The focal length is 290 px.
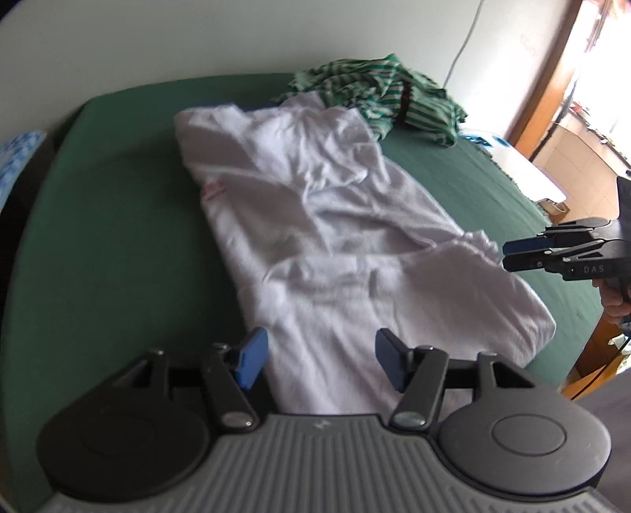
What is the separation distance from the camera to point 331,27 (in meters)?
0.546

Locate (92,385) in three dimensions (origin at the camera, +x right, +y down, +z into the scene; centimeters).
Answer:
(-15.6, 8.2, 13.9)

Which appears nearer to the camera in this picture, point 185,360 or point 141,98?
point 185,360

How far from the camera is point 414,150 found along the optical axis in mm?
447

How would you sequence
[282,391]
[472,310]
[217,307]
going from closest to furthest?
[282,391], [217,307], [472,310]

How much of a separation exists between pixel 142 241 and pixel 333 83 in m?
0.427

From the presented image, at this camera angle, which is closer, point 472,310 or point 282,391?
point 282,391

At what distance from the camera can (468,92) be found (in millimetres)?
894

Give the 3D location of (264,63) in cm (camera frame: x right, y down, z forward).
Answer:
(-13.8, -47.1, 56.3)

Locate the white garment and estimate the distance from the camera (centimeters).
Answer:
(316, 245), 24.6 centimeters

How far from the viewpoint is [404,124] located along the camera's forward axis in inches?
20.32

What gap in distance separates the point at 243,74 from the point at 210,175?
0.454 metres

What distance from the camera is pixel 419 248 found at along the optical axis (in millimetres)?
284

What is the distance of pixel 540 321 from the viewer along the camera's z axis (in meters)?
0.220

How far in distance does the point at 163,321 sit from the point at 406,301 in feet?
0.637

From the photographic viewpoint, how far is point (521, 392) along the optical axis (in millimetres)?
61

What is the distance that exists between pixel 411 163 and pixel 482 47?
834mm

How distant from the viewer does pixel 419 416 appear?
6.0cm
